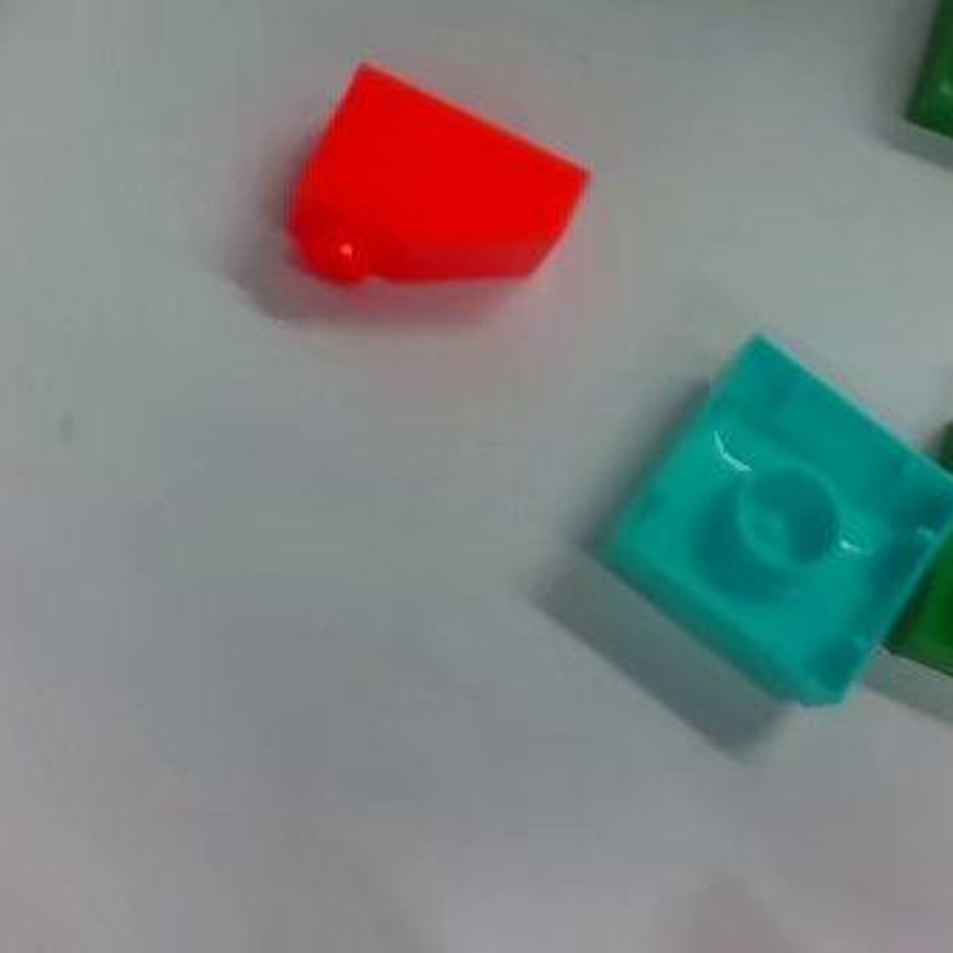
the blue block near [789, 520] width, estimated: 3.2cm.
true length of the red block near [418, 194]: 3.1cm.
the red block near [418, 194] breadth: 2.2cm.
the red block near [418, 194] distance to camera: 20.7cm.
